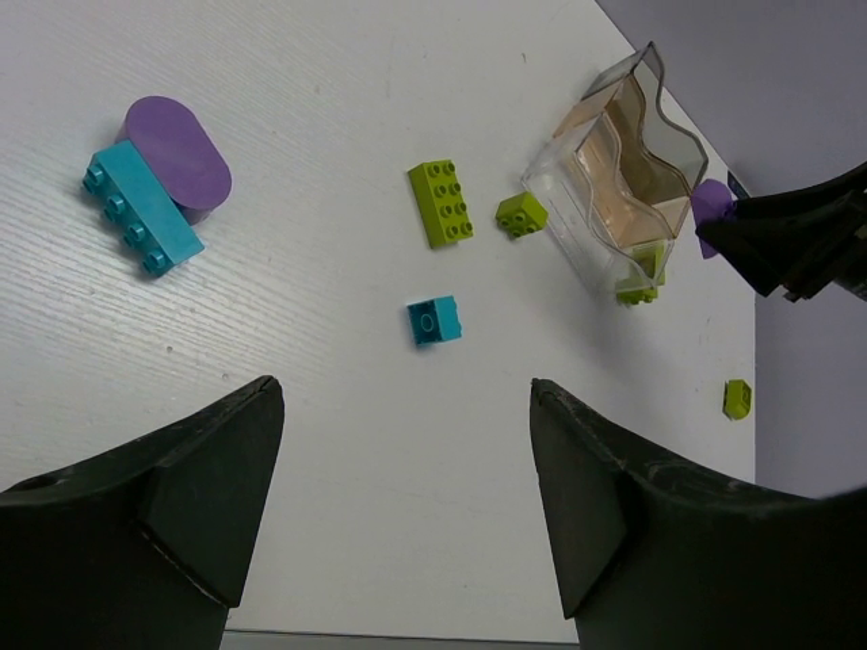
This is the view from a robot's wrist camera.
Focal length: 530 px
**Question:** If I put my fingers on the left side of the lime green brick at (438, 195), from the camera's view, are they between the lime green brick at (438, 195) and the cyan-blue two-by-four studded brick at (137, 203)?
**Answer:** yes

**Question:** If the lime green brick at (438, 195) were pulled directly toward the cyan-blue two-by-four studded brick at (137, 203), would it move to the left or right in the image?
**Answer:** left

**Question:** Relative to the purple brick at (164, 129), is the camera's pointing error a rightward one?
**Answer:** yes

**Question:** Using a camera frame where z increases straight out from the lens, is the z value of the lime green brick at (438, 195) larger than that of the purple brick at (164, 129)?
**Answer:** yes

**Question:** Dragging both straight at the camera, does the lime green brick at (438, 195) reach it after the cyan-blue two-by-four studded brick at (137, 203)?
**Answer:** yes

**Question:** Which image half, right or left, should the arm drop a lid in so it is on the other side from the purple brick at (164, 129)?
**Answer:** right

